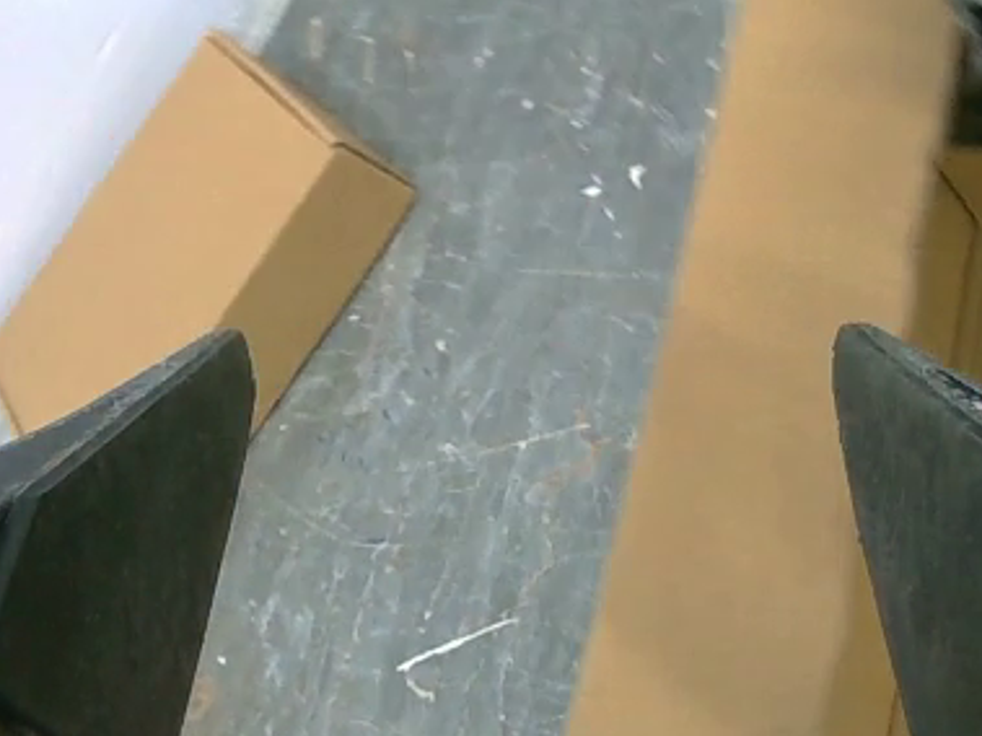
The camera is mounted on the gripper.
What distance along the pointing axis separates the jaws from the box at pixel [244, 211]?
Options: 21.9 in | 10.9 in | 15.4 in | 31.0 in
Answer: 10.9 in
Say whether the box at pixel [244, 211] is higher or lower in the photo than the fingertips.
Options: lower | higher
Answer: higher
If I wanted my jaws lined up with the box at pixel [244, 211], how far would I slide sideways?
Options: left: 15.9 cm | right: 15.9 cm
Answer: left: 15.9 cm
